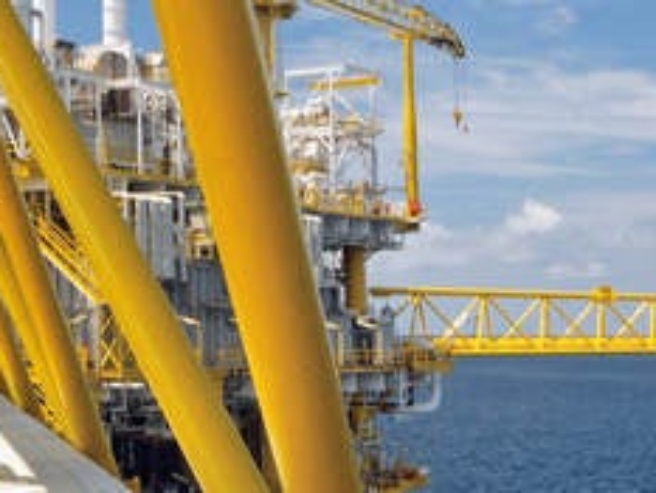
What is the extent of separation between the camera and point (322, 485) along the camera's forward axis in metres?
7.16

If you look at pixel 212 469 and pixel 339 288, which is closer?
pixel 212 469

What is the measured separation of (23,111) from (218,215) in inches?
134

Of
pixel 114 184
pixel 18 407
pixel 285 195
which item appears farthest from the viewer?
pixel 114 184

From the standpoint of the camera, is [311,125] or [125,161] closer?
[125,161]

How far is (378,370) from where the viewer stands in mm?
43415

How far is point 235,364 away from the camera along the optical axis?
37.3m

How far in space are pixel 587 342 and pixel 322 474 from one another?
139ft

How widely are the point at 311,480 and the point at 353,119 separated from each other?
45.7 meters

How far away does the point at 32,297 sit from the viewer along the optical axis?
16.7 meters

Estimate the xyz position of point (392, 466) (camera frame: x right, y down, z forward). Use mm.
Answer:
(2012, 6863, 47042)

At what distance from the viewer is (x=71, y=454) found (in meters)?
16.5

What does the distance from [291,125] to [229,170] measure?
47643mm

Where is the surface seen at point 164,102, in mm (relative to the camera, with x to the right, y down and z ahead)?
(-4731, -4158, 43251)

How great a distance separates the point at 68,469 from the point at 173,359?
7440 mm

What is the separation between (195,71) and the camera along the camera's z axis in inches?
230

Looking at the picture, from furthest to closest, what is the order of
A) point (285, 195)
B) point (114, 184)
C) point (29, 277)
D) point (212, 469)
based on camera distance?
1. point (114, 184)
2. point (29, 277)
3. point (212, 469)
4. point (285, 195)

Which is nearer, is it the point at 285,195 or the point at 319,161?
the point at 285,195

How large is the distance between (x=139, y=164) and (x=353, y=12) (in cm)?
1902

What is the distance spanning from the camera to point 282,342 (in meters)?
6.63

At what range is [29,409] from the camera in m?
24.6

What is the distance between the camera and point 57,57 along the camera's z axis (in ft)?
139

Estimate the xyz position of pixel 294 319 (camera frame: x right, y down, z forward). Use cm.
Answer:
(-15, 32, 654)
